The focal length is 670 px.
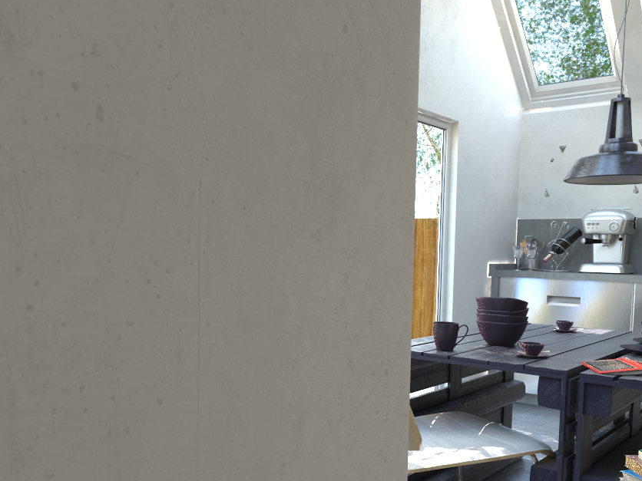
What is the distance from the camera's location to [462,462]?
7.60ft

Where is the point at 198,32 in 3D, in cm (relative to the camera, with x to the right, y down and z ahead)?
(-10, -18, 59)

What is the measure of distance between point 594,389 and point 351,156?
183 centimetres

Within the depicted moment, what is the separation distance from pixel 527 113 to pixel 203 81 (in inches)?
227

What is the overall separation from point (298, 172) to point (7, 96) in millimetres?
318

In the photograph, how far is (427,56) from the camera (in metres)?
4.67

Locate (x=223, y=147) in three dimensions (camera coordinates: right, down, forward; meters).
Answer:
(-0.09, -0.08, 0.62)

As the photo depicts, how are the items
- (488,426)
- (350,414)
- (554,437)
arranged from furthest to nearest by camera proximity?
(554,437), (488,426), (350,414)

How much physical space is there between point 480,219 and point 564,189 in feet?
2.88

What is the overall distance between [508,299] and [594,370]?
0.56m

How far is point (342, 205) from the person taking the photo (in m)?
0.77

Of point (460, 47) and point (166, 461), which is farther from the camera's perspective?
point (460, 47)

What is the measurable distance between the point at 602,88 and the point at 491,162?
3.46 ft

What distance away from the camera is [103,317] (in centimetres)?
51

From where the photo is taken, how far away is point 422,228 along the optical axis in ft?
15.8

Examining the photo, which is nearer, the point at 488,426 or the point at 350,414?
the point at 350,414

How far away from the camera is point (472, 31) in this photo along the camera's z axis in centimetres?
521

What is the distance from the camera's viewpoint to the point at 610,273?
528cm

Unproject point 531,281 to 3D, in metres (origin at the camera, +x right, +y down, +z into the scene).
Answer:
(1.61, 0.33, 5.34)

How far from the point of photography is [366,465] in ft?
2.68

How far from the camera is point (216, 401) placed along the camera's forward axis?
24.0 inches

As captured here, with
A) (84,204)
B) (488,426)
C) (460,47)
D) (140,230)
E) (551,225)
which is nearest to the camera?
(84,204)

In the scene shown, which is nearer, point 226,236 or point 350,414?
point 226,236
